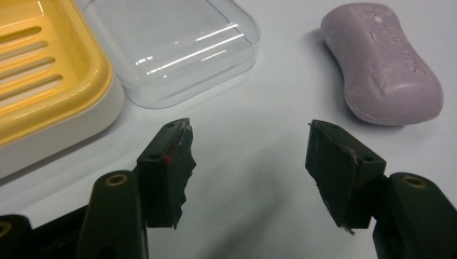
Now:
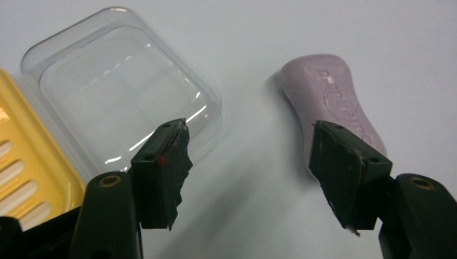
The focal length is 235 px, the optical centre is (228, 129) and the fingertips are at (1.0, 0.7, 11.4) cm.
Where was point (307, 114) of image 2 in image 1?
[351, 50]
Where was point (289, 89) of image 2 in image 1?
[331, 30]
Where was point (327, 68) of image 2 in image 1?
[374, 10]
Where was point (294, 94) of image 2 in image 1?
[337, 34]
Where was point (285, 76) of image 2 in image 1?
[327, 20]
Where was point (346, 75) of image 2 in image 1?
[394, 18]
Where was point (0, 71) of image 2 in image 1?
out of view
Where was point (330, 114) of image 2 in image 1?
[378, 46]
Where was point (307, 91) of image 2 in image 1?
[352, 27]
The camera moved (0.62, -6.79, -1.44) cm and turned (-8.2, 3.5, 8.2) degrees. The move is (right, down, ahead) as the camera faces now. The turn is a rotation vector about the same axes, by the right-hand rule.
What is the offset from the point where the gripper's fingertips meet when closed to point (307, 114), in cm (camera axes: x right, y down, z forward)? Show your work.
Same point in image 1: (351, 50)
Lens distortion: small
With the camera's turn undone = (351, 50) rotated by (8.2, -3.5, -8.2) degrees = (325, -3)
Disparity in y = -3 - 114 = -117 px
Pixels from centre = -3 - 129 = -132 px
Depth = (focal length * move down - pixels from centre * move ahead) / disparity = (235 * (-6.79) - (-132) * (-1.44)) / (-117) = (-1595.65 - 190.08) / (-117) = -1785.73 / (-117) = 15.3 cm
Right of the camera = (x - centre x) * depth / focal length = (307 - 228) * 15.3 / 235 = 5.1 cm
Down from the camera = (y - centre y) * depth / focal length = (114 - 129) * 15.3 / 235 = -1.0 cm
Offset = (right, down, depth) - fingertips = (5.1, -1.0, 15.3) - (1.0, 0.7, 11.4) = (4.1, -1.7, 3.9) cm
Is that point where the fingertips would close? no
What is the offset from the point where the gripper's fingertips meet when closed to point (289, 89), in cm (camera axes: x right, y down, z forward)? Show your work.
Same point in image 1: (331, 30)
Lens distortion: small
With the camera's turn undone = (331, 30) rotated by (8.2, -3.5, -8.2) degrees = (303, -23)
Disparity in y = -23 - 89 = -112 px
Pixels from centre = -23 - 129 = -152 px
Depth = (focal length * move down - pixels from centre * move ahead) / disparity = (235 * (-6.79) - (-152) * (-1.44)) / (-112) = (-1595.65 - 218.88) / (-112) = -1814.53 / (-112) = 16.2 cm
Right of the camera = (x - centre x) * depth / focal length = (289 - 228) * 16.2 / 235 = 4.2 cm
Down from the camera = (y - centre y) * depth / focal length = (89 - 129) * 16.2 / 235 = -2.8 cm
Offset = (right, down, depth) - fingertips = (4.2, -2.8, 16.2) - (1.0, 0.7, 11.4) = (3.2, -3.5, 4.8) cm
Is that point where the fingertips would close? no
